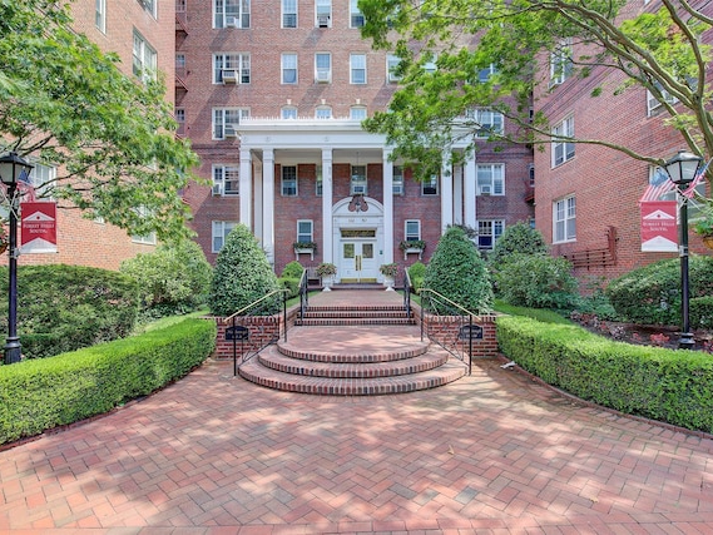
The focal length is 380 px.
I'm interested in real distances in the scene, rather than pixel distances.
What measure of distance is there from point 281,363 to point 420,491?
388 centimetres

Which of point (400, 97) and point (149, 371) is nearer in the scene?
point (149, 371)

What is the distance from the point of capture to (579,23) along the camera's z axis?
6241 mm

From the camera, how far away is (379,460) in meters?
3.74

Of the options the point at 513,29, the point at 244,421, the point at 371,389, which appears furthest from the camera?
the point at 513,29

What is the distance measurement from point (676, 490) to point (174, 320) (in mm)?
10627

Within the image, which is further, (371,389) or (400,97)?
(400,97)

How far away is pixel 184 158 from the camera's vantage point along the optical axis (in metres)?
6.23

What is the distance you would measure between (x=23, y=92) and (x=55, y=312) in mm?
4286

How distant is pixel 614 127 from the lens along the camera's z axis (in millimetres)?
12207

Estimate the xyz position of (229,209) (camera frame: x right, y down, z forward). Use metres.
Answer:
(-6.69, -3.04, 19.95)

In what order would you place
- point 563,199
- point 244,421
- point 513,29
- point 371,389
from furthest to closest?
point 563,199, point 513,29, point 371,389, point 244,421

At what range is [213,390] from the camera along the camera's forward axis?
605 cm

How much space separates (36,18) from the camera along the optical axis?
5.05 meters

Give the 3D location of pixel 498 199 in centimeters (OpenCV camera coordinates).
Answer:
(775, -370, 2065)

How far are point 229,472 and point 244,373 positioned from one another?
313cm

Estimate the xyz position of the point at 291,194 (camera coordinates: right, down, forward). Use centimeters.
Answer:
(-343, -382, 1986)

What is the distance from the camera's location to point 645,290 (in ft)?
27.1

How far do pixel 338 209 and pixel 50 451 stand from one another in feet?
53.7

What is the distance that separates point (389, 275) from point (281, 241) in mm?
6121

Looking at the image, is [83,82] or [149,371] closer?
[83,82]

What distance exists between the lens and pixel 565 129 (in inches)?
594

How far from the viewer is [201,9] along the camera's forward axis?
20.4 m
